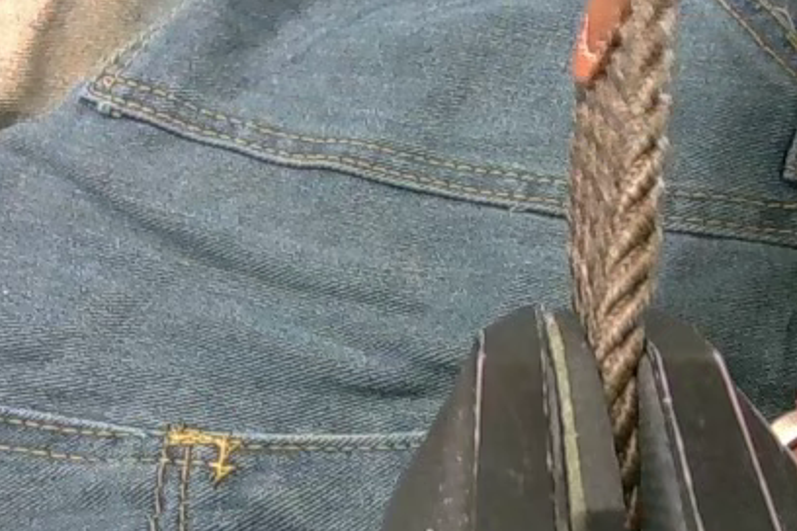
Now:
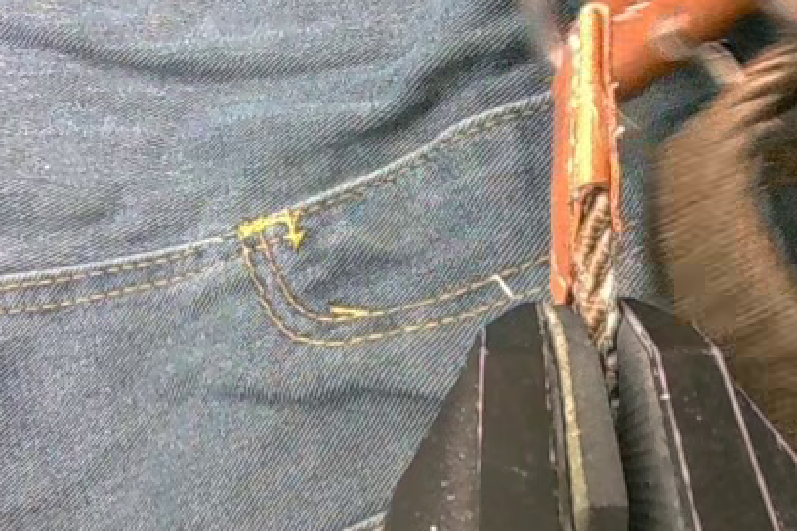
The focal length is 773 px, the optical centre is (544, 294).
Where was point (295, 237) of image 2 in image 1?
[222, 469]
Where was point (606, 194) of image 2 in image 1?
moved
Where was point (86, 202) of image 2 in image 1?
[24, 339]
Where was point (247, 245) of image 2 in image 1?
[168, 453]
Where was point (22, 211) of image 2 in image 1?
out of view
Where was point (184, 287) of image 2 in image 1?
[80, 471]
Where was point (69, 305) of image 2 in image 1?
out of view
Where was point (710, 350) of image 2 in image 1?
on the gripper
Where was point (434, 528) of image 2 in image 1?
on the gripper
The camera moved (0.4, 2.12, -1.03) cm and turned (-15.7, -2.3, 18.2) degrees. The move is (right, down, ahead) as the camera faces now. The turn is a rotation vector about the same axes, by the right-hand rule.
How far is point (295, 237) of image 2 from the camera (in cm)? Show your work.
Match in image 1: (222, 469)
Lens distortion: small
With the camera's turn undone = (222, 469) rotated by (15.7, 2.3, -18.2) degrees = (303, 338)
Parallax in y = 338 − 237 = 101 px
Pixels from centre = 338 − 294 = 44 px
Depth = (focal length × move down − pixels from centre × move ahead) / parallax = (773 × 2.12 − 44 × (-1.03)) / 101 = (1638.76 − (-45.32)) / 101 = 1684.08 / 101 = 16.7 cm
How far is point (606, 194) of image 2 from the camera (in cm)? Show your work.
Match in image 1: it moved, so can't triangulate
Estimated depth ≈ 9.1 cm
